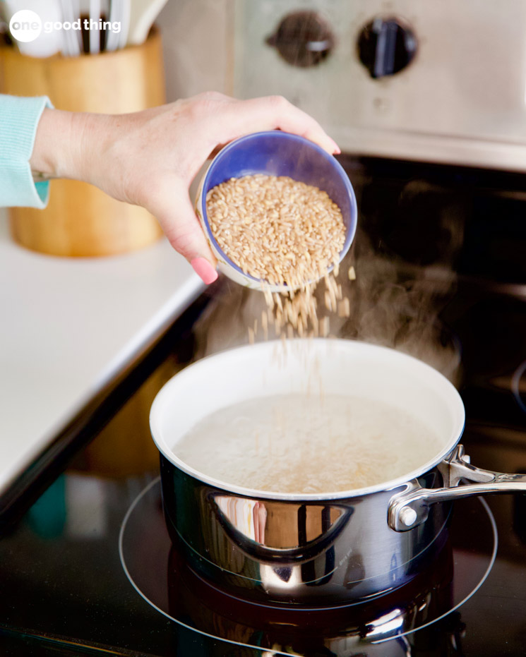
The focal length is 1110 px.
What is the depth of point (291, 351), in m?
0.739
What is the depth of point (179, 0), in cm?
91.4
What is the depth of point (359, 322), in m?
0.843
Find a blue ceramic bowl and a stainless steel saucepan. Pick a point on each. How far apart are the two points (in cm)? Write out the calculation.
Blue ceramic bowl: pixel (276, 164), depth ≈ 76.4 cm
Stainless steel saucepan: pixel (317, 522), depth ≈ 58.6 cm
Offset across the image ≈ 21.6 cm
Depth offset = 76.4 - 58.6 = 17.8 cm
Total distance = √(offset across the image² + depth offset²) = √(21.6² + 17.8²) = 28.0 cm
